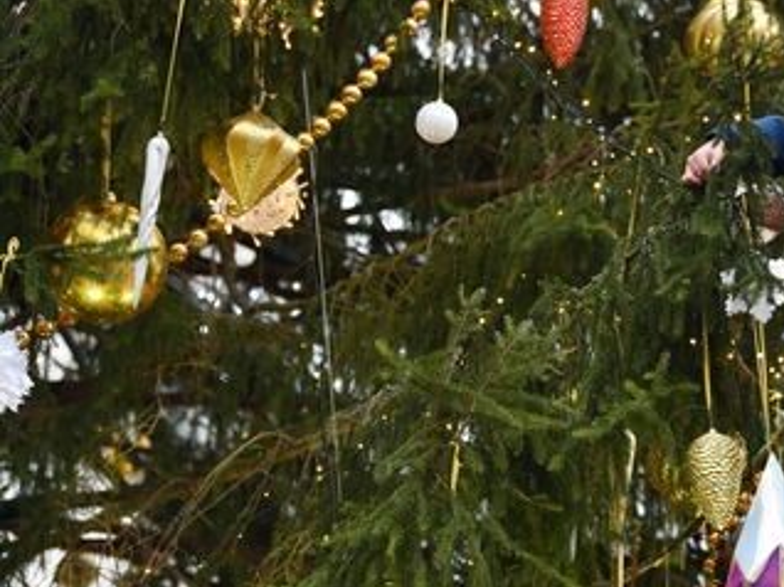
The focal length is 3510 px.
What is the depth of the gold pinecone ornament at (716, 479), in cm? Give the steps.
Endpoints: (730, 434), (710, 527)
Real size: about 26.4 cm
Size in the image = sqrt((730 - 710)^2 + (527 - 434)^2) = 95 px
Depth = focal length * real size / size in the image = 3510 * 26.4 / 95 = 975.4 cm
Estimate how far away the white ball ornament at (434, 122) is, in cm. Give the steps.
Endpoints: (437, 99), (437, 146)
Real size: about 13.6 cm
Size in the image = 146 - 99 = 47 px
Depth = focal length * real size / size in the image = 3510 * 13.6 / 47 = 1015.7 cm
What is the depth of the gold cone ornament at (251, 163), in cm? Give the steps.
Endpoints: (223, 192), (295, 137)
Real size: about 26.5 cm
Size in the image = sqrt((295 - 223)^2 + (192 - 137)^2) = 91 px
Depth = focal length * real size / size in the image = 3510 * 26.5 / 91 = 1022.1 cm
